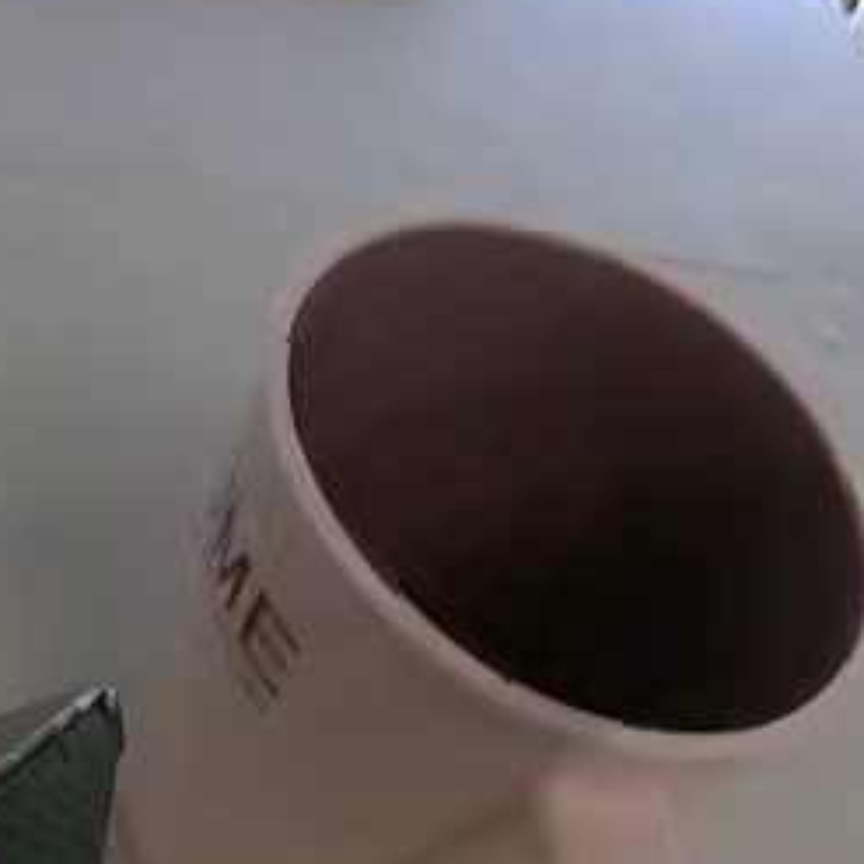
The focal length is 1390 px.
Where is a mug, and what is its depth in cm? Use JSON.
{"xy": [372, 746], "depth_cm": 15.8}
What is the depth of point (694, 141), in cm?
43.2
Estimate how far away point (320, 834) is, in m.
0.174
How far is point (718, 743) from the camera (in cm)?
15.0
